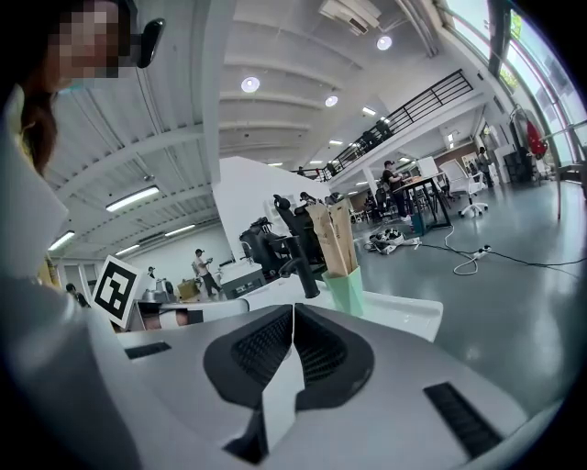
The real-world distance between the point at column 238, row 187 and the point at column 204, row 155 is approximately 1.30 m.
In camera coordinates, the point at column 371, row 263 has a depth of 1.55 m.
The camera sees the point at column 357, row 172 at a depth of 5.54 m.
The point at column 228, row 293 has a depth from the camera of 1.13 m.
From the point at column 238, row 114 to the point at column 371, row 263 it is 6.66 m.
